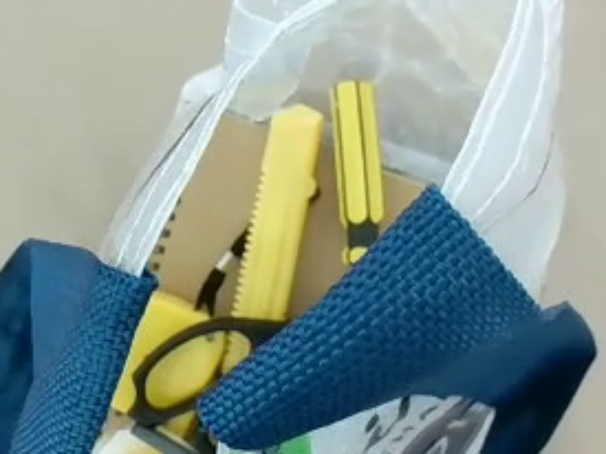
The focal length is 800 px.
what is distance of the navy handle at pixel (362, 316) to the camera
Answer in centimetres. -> 12 centimetres or so.
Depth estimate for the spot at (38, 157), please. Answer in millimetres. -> Depth: 423 millimetres.
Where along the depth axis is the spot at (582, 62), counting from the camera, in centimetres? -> It's 37 centimetres away.
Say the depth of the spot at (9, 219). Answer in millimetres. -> About 425 millimetres.
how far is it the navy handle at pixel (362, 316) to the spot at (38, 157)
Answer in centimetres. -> Straight line: 34 centimetres.
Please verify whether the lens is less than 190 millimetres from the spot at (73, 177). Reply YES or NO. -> NO.
